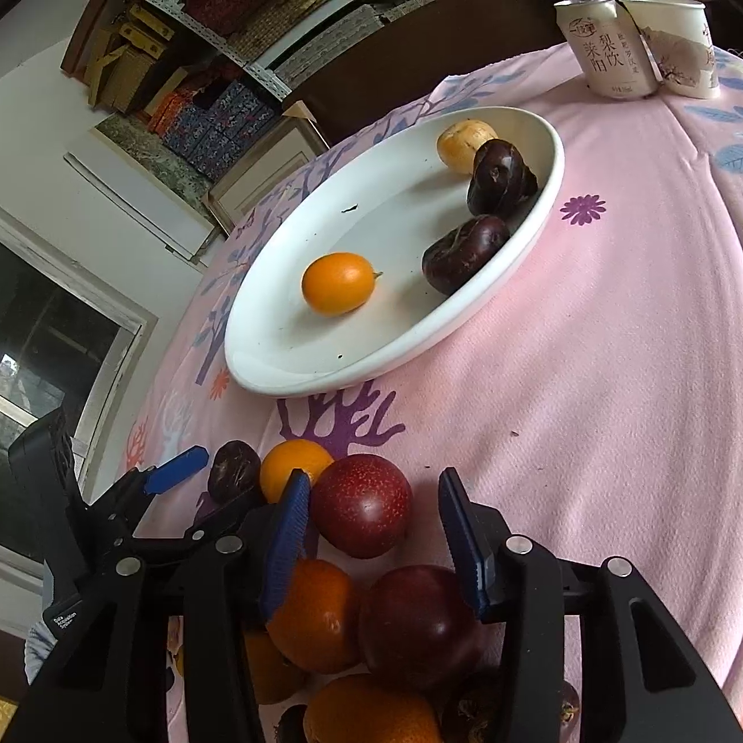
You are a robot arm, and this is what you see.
Can the hand, opened 6 centimetres, get around the red fruit at (362,506)?
A: No
B: Yes
=> B
From this vantage point, how far off is the red fruit at (362,506)?
A: 2.4 centimetres
B: 5.0 centimetres
C: 10.5 centimetres
=> C
What's the camera's distance to the pink-clothed counter at (631,343)?
A: 6.9 centimetres
B: 10.1 centimetres
C: 15.0 centimetres
D: 4.6 centimetres
=> B
